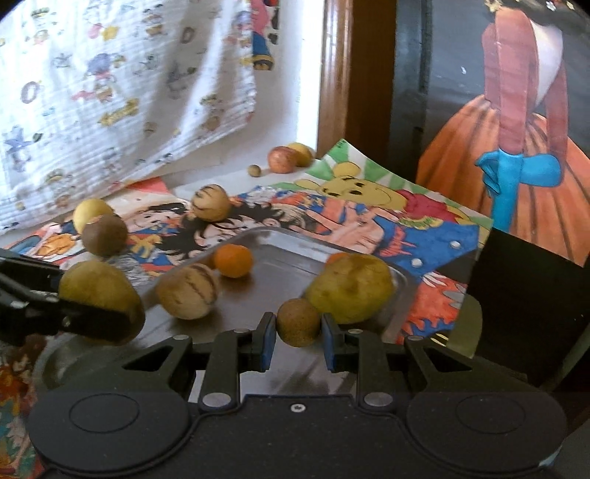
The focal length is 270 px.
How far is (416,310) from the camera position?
221mm

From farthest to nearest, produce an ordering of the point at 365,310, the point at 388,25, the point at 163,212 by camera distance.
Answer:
the point at 388,25
the point at 163,212
the point at 365,310

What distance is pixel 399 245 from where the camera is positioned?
0.956ft

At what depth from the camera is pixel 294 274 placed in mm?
270

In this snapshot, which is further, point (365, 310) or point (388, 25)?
point (388, 25)

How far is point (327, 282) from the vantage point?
7.62 inches

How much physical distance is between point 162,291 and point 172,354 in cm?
13.2

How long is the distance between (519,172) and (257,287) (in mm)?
705

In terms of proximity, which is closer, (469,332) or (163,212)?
(163,212)

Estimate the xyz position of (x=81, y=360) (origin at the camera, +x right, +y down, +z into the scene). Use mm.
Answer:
(-167, 83, 152)

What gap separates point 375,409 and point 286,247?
0.864 ft

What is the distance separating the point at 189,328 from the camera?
20.2cm

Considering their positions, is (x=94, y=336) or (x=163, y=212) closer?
(x=94, y=336)

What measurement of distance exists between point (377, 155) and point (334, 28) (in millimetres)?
370

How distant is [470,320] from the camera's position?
0.563 meters

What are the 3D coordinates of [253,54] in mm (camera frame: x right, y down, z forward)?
(-94, -422, 468)

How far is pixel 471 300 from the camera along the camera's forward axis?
0.616 metres

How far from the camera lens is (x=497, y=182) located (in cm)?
56.9

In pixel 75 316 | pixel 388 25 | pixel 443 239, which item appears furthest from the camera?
pixel 388 25

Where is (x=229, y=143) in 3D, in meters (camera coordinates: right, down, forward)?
(-0.144, -0.233, 0.537)

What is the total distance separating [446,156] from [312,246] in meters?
0.570

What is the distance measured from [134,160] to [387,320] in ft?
1.466

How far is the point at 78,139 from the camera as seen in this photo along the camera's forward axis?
29.4 cm
